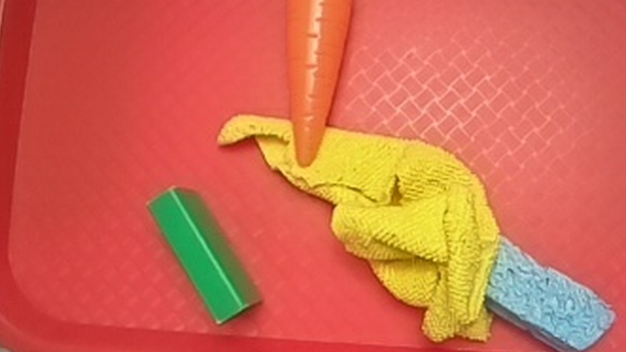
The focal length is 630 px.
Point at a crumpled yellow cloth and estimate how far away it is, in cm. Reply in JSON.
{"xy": [396, 216], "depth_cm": 24.7}
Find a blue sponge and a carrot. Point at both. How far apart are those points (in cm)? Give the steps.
Blue sponge: pixel (549, 298), depth ≈ 26.0 cm
Carrot: pixel (318, 29), depth ≈ 27.2 cm
Offset across the image ≈ 15.1 cm
Depth offset = 27.2 - 26.0 = 1.2 cm
Straight-line distance = √(offset across the image² + depth offset²) = √(15.1² + 1.2²) = 15.1 cm
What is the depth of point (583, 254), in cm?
28.2
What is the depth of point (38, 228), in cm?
29.0
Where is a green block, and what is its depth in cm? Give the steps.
Location: (205, 250)
Edges: (167, 192), (240, 313)
Span in the image = √((240 - 167)² + (313 - 192)²) = 141 px
Real span ≈ 6.0 cm
Distance from the camera = focal length × real span / span in the image = 630 × 6.0 / 141 = 26.8 cm
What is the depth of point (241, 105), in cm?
29.3
